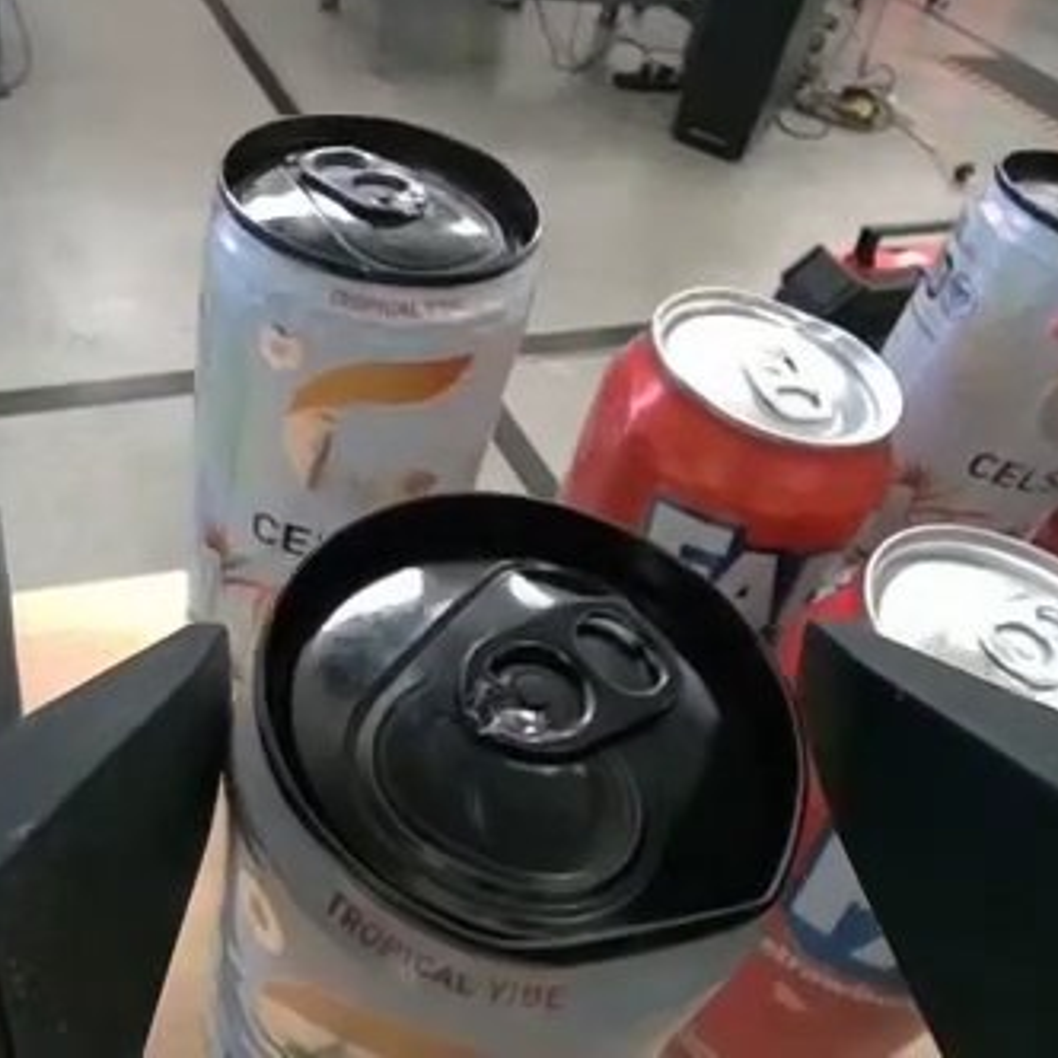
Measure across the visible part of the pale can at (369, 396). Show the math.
Physical span ≈ 5.2 cm
Opposite edges: (196, 376), (499, 411)
Span in the image = √((499 − 196)² + (411 − 376)²) = 305 px
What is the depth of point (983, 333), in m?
0.233
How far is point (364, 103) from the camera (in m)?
3.090
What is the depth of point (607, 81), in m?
3.661
